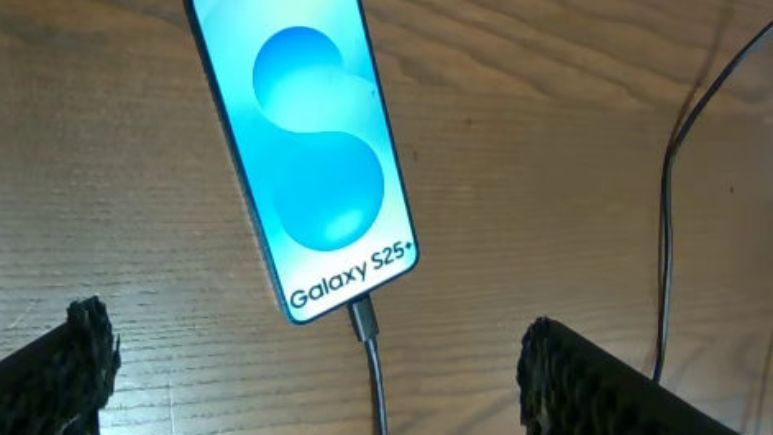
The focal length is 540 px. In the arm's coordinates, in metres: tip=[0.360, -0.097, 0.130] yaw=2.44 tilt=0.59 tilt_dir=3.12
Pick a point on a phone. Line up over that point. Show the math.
Phone: at (274, 12)
Going straight down, the gripper lands at: (157, 214)
Error right in the image ≈ 0.046 m
Error up in the image ≈ 0.083 m
Image right, in the arm's axes = (cos(yaw), sin(yaw)) = (cos(2.44), sin(2.44)) = (-0.764, 0.645)
Image up, in the arm's axes = (-sin(yaw), cos(yaw)) = (-0.645, -0.764)
Move = error right · image right + error up · image up = 0.046 · (-0.764, 0.645) + 0.083 · (-0.645, -0.764) = (-0.089, -0.034) m
Goal = tip + move = (0.360, -0.097) + (-0.089, -0.034) = (0.271, -0.131) m
Distance to move = √((-0.089)² + (-0.034)²) = 0.095 m
Already lined up (within 0.02 m)? 0.095 ≥ 0.02, so no
